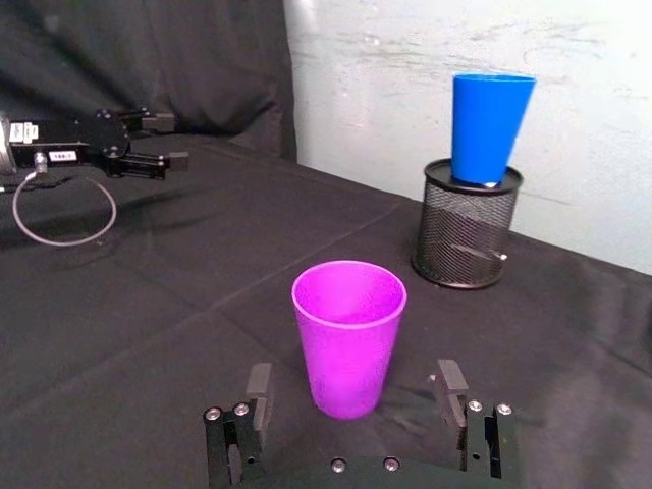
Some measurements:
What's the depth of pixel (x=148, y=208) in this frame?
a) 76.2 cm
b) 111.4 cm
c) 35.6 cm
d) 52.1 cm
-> d)
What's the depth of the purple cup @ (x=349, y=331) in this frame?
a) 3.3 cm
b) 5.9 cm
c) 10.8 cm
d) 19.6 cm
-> d)
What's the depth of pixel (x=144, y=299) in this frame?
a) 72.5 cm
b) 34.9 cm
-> b)
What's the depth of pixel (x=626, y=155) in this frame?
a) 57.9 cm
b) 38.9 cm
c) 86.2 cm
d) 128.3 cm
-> a)
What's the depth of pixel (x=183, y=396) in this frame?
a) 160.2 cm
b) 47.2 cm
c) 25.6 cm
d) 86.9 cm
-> c)
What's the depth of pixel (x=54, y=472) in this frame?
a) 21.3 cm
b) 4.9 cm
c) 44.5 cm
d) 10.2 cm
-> a)
